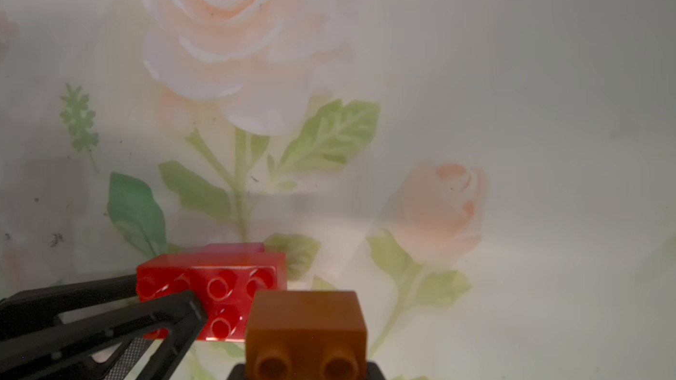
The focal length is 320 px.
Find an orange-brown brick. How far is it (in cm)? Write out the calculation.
Position in the image: (307, 328)
Endpoints: (246, 367), (365, 367)
Size in the image = 365 - 246 = 119 px
Real size ~ 3.1 cm
Distance from the camera = focal length * real size / size in the image = 320 * 3.1 / 119 = 8.3 cm
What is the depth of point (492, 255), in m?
0.160
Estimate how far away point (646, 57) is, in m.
0.143
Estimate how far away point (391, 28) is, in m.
0.158
